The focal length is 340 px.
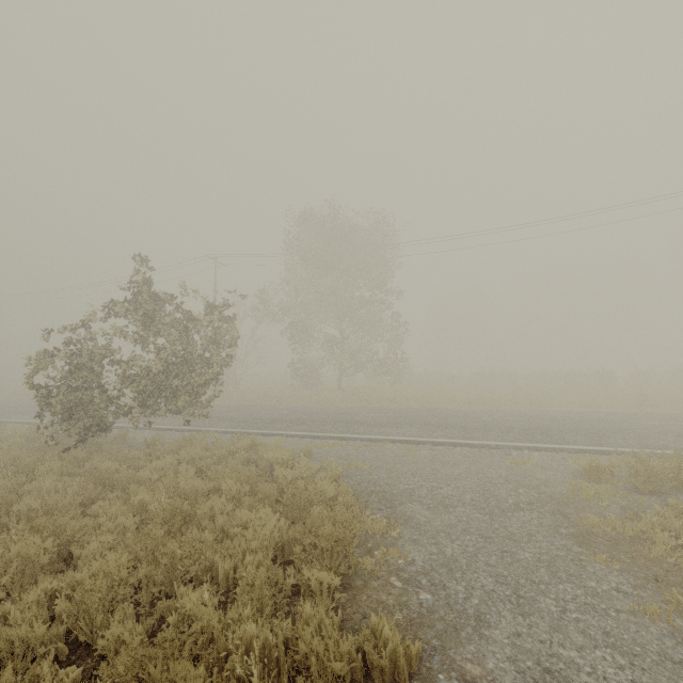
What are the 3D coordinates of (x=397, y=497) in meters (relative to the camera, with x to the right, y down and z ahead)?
(1.14, 3.19, 6.97)

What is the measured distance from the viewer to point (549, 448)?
9.41 m

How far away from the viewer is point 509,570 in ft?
15.1

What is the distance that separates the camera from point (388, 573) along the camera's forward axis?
4602 millimetres

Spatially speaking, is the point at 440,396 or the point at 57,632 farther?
the point at 440,396

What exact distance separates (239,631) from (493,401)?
17534mm

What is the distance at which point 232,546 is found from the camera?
464cm

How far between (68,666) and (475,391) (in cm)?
2458

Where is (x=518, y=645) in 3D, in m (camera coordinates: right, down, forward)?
(1.76, 3.03, 3.41)

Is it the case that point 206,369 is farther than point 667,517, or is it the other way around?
point 206,369

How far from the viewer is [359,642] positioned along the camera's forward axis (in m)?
3.22

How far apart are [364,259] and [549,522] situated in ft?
65.3

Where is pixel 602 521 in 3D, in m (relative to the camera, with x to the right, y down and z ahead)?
(4.40, 3.03, 5.75)

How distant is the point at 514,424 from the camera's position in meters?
12.1

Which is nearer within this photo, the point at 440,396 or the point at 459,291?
the point at 440,396

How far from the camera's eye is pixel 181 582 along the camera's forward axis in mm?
4242

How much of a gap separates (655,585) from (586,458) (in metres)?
4.40

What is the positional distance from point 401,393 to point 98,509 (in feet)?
65.2

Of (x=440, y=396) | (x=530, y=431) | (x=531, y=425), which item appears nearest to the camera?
(x=530, y=431)

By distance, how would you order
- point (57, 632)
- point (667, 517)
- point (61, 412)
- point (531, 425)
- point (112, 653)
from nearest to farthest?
point (112, 653), point (57, 632), point (667, 517), point (61, 412), point (531, 425)

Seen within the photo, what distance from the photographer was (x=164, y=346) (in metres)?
11.8

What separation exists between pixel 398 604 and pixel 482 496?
346cm
